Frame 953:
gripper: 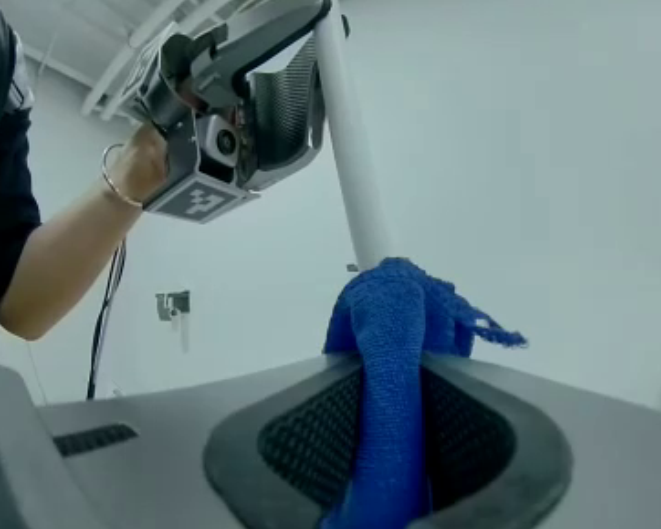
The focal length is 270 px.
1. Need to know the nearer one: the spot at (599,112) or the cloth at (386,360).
The cloth at (386,360).
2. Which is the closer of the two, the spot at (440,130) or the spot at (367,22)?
The spot at (440,130).
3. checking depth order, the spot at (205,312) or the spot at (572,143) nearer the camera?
The spot at (572,143).
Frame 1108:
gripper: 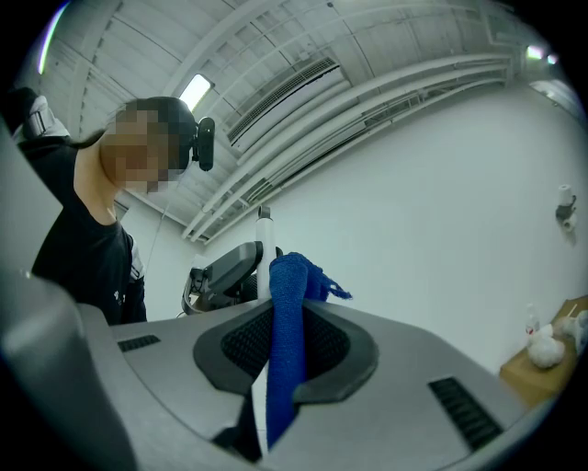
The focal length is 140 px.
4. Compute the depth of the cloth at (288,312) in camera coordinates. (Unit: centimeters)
9.0 cm.
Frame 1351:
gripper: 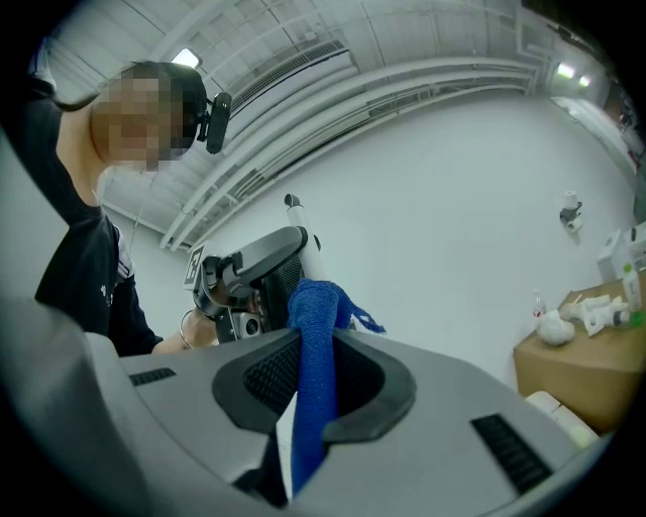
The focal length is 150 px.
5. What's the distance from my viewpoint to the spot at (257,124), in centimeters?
101.4 cm.
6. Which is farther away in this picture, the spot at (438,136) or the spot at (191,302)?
The spot at (191,302).
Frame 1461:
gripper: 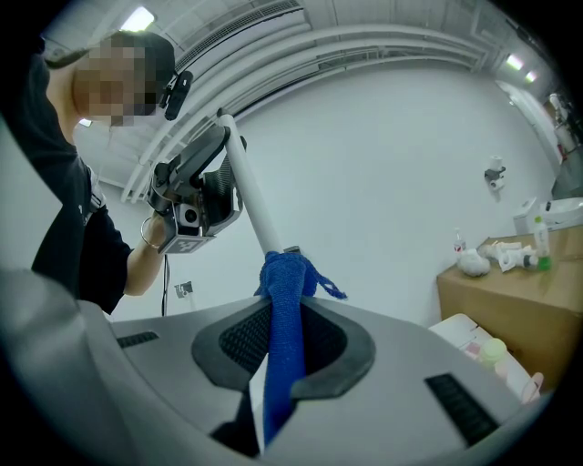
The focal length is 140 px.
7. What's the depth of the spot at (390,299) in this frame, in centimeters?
63.1 cm.
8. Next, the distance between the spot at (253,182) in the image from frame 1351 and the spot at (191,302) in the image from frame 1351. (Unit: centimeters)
184.8 cm.
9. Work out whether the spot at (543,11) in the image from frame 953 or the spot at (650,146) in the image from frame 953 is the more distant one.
The spot at (543,11) in the image from frame 953.
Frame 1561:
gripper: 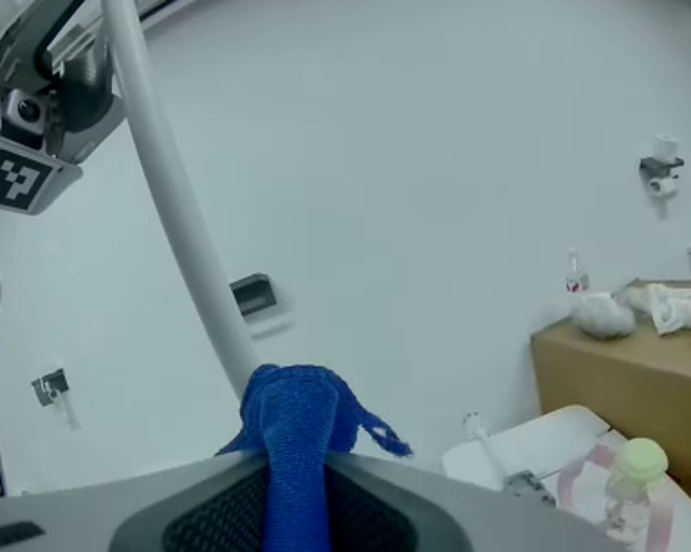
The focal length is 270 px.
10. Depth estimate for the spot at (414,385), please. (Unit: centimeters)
80.8 cm.
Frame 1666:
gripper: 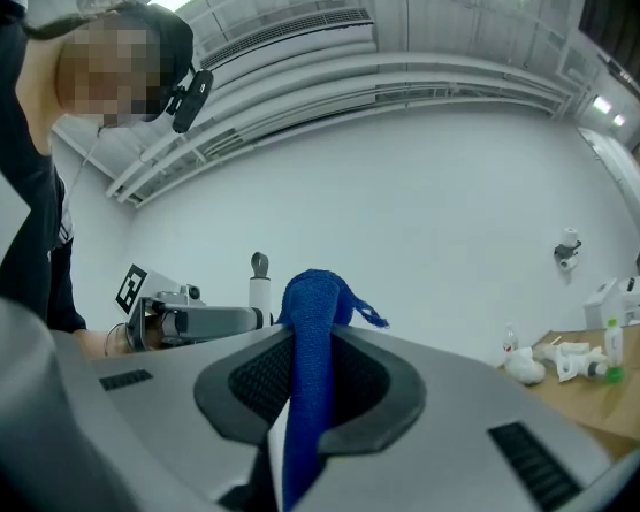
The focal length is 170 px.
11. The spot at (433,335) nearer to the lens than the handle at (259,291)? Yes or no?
No.
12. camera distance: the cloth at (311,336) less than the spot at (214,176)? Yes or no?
Yes.
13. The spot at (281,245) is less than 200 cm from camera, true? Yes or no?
Yes.
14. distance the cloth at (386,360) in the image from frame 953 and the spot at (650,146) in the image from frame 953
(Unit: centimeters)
100.9 cm.
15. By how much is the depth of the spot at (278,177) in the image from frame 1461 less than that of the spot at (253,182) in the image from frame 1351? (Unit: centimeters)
51.8 cm.
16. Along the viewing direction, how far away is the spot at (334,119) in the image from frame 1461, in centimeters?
89.7 cm.
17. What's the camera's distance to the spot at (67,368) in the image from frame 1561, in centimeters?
82.5 cm.
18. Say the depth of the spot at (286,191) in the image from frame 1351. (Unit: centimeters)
143.4 cm.
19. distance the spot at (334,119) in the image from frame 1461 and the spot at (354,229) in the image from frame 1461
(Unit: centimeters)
89.4 cm.
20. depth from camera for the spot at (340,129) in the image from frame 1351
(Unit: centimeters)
122.4 cm.
